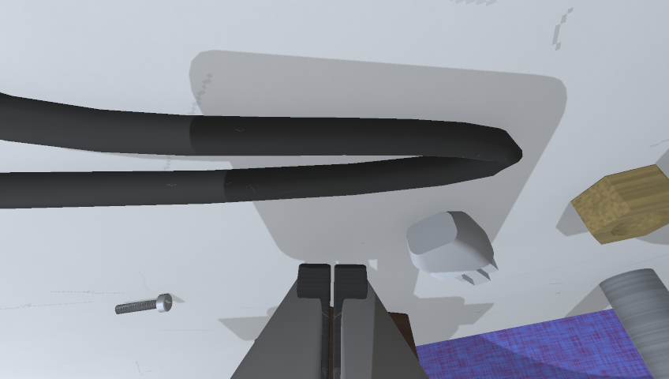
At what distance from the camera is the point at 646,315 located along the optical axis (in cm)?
14.1

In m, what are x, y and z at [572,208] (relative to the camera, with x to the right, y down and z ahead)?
(0.067, 0.005, 0.095)

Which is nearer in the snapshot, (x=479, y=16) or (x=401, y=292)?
(x=479, y=16)

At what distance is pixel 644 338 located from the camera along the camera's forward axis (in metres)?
0.140

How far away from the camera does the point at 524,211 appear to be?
0.093 m

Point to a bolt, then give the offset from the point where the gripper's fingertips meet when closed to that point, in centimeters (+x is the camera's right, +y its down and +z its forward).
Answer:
(159, 304), offset (-5.5, 1.2, 0.9)

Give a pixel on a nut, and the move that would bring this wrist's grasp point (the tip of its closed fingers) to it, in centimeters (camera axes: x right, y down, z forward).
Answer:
(626,204), offset (6.8, -2.1, -2.1)

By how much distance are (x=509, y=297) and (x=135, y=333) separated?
0.560 ft

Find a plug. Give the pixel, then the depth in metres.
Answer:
(451, 248), 0.080 metres

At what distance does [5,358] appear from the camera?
15.0 cm

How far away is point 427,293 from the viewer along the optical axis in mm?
143

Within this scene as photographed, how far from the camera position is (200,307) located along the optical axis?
0.125 metres

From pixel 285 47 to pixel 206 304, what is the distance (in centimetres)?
10.7

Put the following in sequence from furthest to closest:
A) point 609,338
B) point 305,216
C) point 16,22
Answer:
point 609,338, point 305,216, point 16,22

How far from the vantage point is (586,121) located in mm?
66

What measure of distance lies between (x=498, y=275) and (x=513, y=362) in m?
0.461

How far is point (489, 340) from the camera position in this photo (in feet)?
1.689

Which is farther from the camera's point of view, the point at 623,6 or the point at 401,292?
the point at 401,292

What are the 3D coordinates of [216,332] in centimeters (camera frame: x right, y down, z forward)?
(-5.4, 6.5, 15.4)

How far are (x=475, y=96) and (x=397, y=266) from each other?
0.071 meters
